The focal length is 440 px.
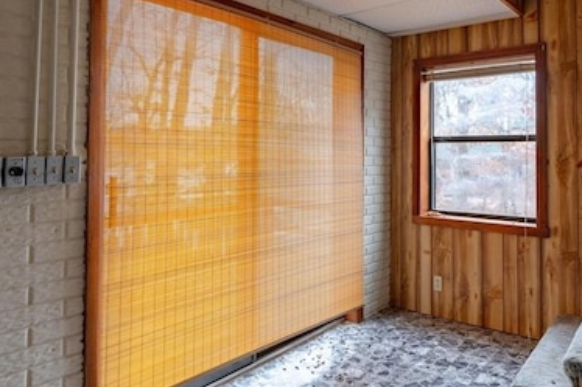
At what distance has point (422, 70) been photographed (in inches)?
131

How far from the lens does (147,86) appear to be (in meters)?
2.18

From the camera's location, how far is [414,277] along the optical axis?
3.54 meters

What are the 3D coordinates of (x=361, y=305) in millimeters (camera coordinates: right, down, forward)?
(573, 851, 3449)

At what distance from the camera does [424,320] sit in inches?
132

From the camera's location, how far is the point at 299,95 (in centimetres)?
287

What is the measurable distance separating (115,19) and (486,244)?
270 centimetres

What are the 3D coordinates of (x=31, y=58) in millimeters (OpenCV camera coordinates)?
(-1000, -549, 1879)

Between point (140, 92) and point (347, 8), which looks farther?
point (347, 8)

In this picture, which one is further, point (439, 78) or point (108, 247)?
point (439, 78)

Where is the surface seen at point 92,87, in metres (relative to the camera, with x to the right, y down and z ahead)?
(-0.83, -0.47, 2.01)

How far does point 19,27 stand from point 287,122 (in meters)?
1.42

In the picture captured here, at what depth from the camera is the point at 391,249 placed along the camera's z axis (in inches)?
145

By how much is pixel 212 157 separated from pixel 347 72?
4.34 ft

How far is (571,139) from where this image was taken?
2.58 meters

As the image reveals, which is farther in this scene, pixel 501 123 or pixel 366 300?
pixel 366 300

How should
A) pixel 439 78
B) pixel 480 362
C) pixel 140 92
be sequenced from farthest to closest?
pixel 439 78, pixel 480 362, pixel 140 92

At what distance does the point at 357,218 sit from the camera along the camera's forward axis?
3.39 m

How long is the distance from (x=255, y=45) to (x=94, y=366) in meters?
1.77

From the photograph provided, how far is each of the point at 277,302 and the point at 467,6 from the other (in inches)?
90.5

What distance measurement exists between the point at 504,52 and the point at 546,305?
1784 millimetres

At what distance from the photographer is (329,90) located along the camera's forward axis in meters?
3.06

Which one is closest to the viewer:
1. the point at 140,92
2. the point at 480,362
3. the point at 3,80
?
the point at 3,80
